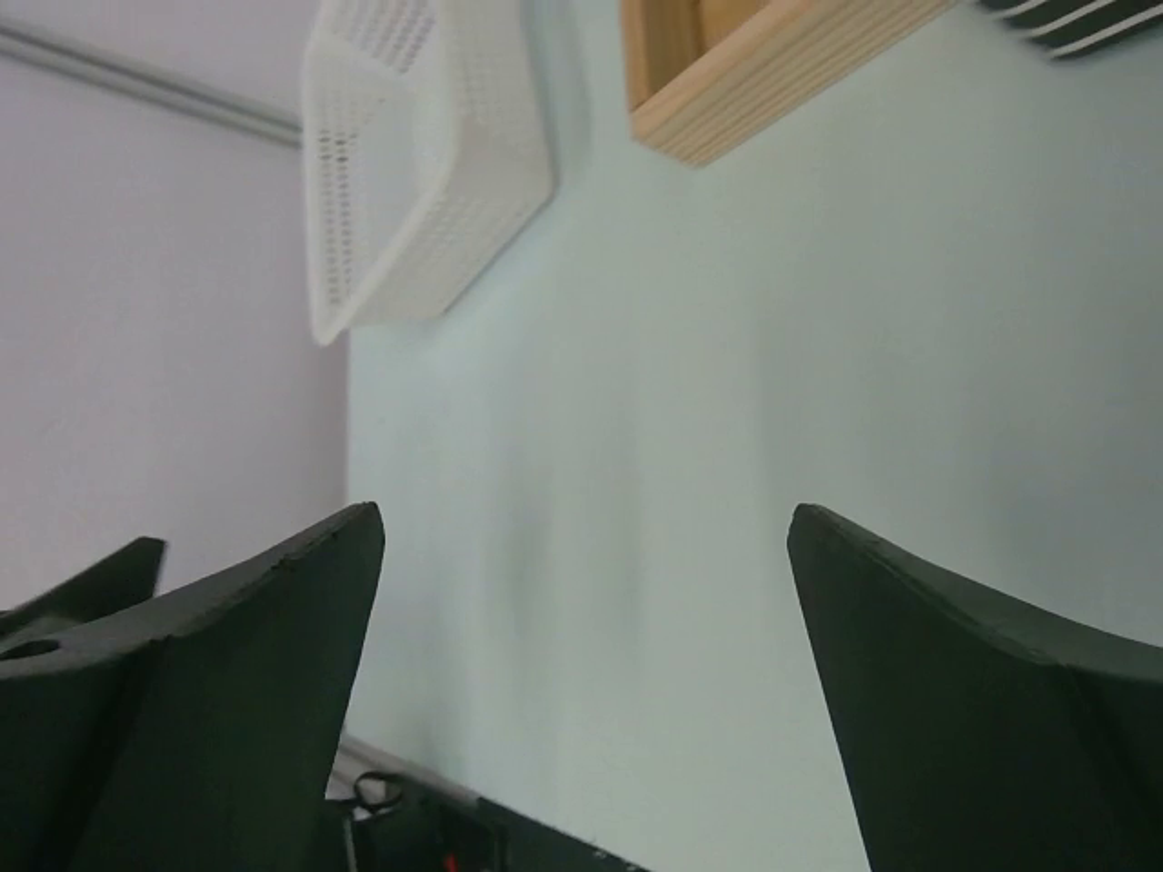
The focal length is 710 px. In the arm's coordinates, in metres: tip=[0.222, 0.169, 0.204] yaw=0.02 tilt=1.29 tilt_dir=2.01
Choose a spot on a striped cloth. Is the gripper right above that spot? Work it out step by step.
Striped cloth: at (1073, 28)
Spot straight below the gripper: (1010, 538)
Error right in the picture ≈ 0.045 m
Error up in the picture ≈ 0.172 m
Picture right, in the arm's axes = (cos(yaw), sin(yaw)) = (cos(0.02), sin(0.02)) = (1.000, 0.020)
Picture up, in the arm's axes = (-sin(yaw), cos(yaw)) = (-0.020, 1.000)
Move = error right × picture right + error up × picture up = 0.045 × (1.000, 0.020) + 0.172 × (-0.020, 1.000) = (0.042, 0.173) m
Target = tip + move = (0.222, 0.169) + (0.042, 0.173) = (0.264, 0.342) m
Length of the move = √(0.042² + 0.173²) = 0.178 m
Lined up (within 0.02 m)? 0.178 ≥ 0.02, so no
